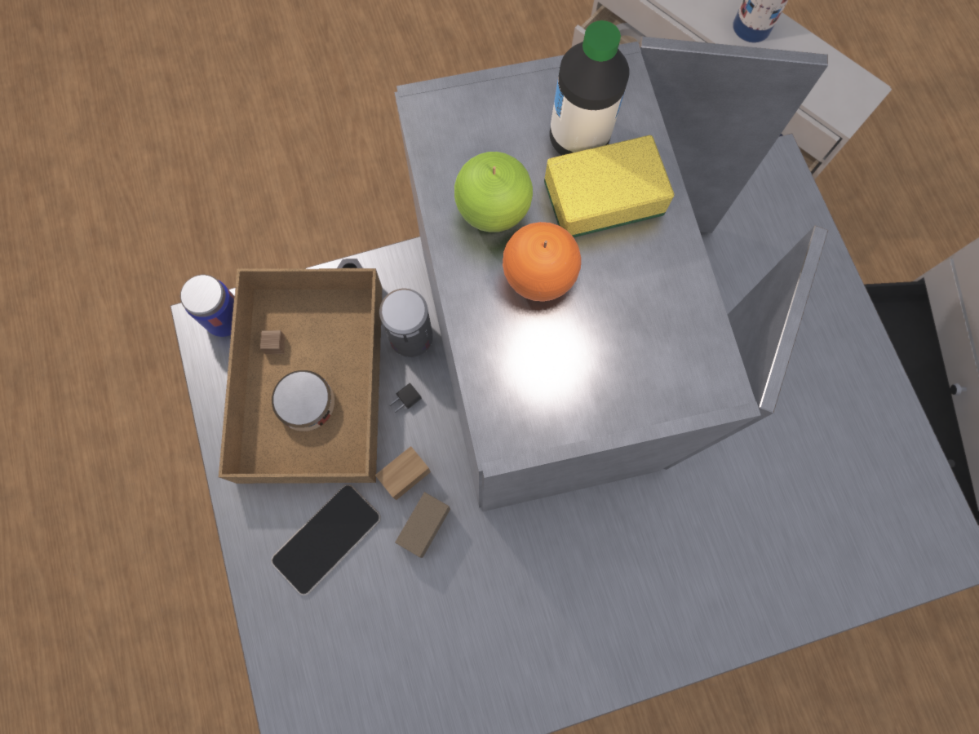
1. Please estimate how far the block at (403, 473) lies from pixel (254, 417).
around 24.4 cm
2. Relative to the camera, is the can at (406, 322) farther off than pixel (190, 501)?
nope
3. the camera and the block at (403, 473) less than 200 cm apart?
yep
